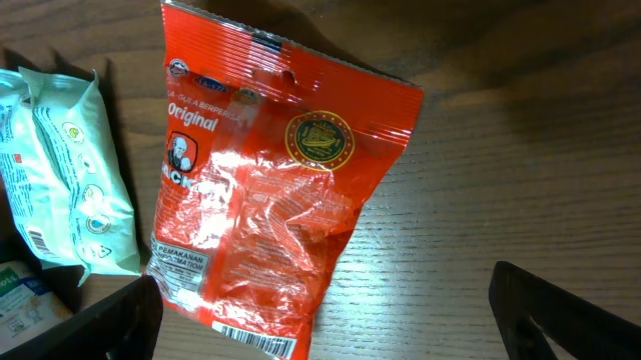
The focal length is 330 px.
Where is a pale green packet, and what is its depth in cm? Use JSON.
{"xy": [72, 210], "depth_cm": 19.0}
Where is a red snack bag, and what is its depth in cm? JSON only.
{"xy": [292, 123], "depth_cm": 13.6}
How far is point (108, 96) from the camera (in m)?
0.183
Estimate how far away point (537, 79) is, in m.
0.130
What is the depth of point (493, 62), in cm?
13.2
